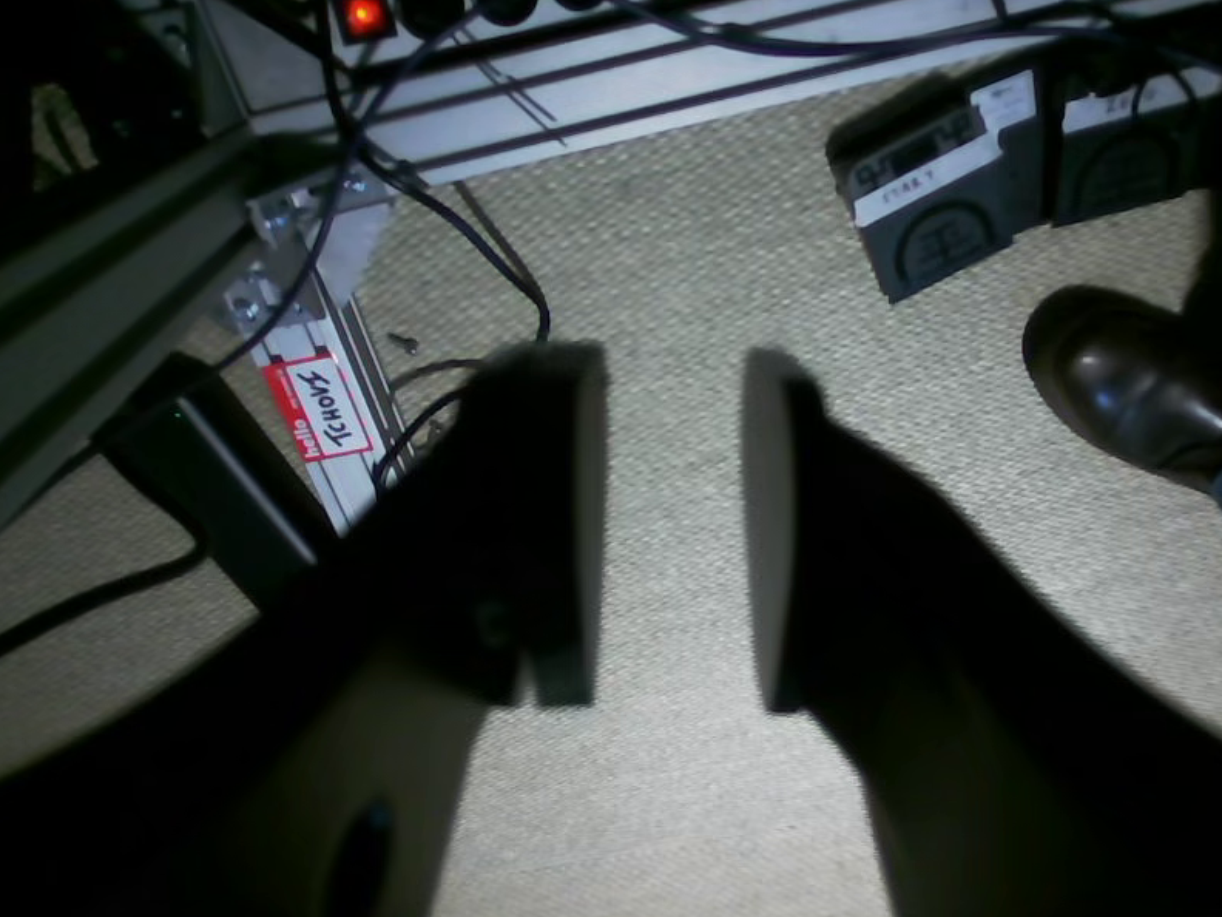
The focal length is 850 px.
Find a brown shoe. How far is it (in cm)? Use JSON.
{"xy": [1127, 382], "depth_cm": 63.5}
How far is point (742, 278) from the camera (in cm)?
64.0
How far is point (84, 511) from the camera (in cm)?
77.0
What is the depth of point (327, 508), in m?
0.632
